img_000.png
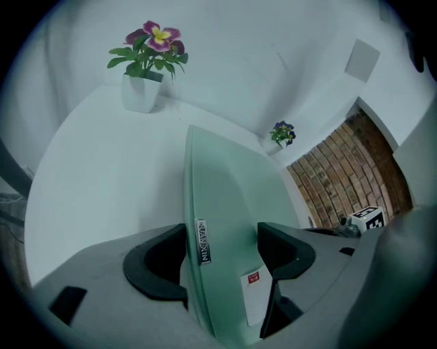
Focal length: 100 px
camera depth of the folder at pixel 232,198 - 0.099 m.
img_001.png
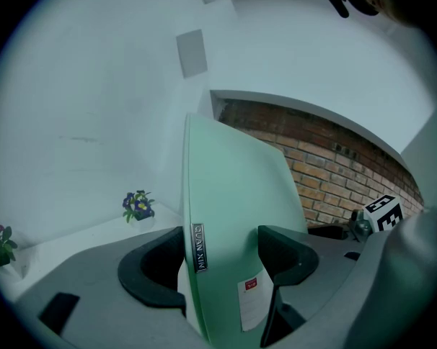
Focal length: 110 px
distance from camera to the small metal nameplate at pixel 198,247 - 0.078 m.
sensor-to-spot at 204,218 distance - 0.092 m.
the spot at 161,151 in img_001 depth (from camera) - 0.516 m.
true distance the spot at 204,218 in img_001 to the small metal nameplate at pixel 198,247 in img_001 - 0.025 m.
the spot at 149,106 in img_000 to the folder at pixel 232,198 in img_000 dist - 0.210 m.
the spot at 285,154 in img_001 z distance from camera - 0.527 m.
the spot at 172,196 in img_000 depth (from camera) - 0.118 m.
